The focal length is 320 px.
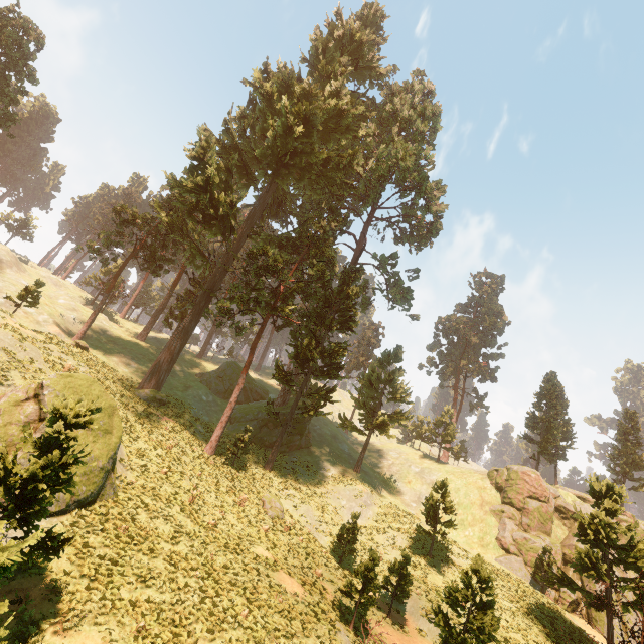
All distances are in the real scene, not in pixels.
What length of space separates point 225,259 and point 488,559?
1620 inches

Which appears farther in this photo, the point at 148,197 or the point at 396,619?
the point at 148,197

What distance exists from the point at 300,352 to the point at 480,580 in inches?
888

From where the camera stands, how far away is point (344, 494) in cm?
3200

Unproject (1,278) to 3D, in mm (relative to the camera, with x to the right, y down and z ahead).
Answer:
(-34867, -4762, 35031)

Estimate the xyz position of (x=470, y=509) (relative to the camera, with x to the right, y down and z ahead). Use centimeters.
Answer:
(1741, 2202, 3778)

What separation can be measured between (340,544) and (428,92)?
62515 millimetres

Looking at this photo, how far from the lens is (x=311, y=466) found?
36.3m

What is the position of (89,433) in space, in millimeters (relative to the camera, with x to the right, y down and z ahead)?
(-10784, 5147, 14906)

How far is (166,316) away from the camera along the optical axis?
45562 millimetres

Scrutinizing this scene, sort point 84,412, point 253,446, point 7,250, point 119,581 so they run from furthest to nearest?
point 7,250 > point 253,446 > point 119,581 > point 84,412

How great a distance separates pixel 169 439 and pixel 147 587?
1354 cm

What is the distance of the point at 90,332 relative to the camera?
3888 cm

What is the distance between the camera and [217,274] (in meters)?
35.8

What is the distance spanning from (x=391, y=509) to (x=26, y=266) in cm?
5925

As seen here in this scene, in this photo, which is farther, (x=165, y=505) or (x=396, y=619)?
(x=396, y=619)

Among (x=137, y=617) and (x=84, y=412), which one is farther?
(x=137, y=617)

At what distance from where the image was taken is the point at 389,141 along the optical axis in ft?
149

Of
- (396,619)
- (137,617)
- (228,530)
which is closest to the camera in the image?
(137,617)

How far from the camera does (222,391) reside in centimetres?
4369

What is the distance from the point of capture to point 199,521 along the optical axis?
56.7 ft

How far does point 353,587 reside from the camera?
1636cm

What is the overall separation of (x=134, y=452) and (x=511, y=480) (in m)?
40.0
